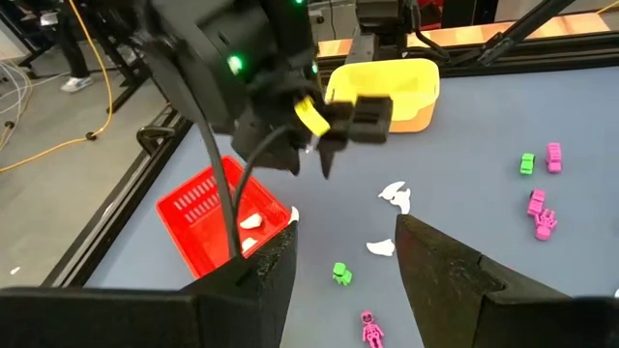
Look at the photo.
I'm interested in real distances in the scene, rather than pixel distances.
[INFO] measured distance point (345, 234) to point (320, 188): 3 inches
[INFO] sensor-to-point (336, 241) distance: 14 inches
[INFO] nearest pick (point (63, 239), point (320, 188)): point (320, 188)
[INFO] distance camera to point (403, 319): 12 inches
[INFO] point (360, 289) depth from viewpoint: 13 inches
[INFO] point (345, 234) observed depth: 15 inches
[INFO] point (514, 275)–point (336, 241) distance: 12 inches
